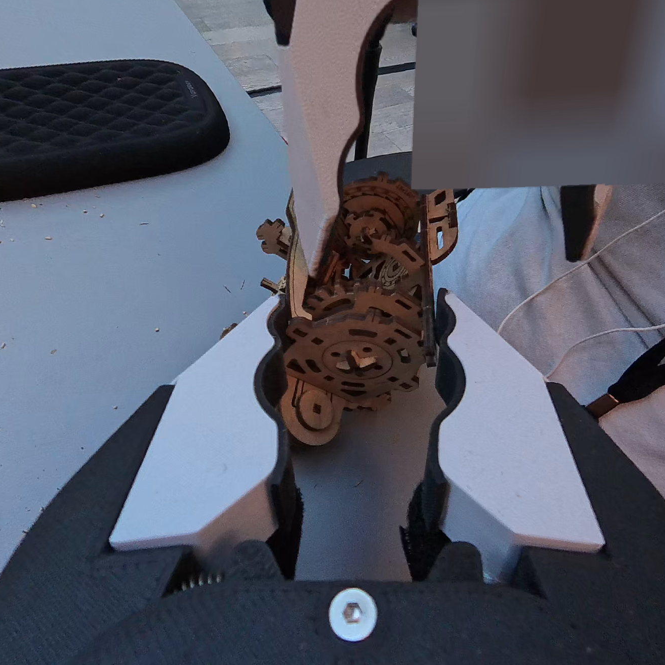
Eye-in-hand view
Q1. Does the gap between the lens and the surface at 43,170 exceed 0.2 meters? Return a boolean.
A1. True

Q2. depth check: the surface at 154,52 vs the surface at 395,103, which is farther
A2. The surface at 395,103

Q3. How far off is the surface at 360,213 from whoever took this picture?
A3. About 0.174 meters

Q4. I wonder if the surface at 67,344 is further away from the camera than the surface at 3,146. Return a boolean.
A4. False

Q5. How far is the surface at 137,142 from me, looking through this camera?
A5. About 0.258 meters

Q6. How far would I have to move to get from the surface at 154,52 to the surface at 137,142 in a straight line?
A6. About 0.173 meters

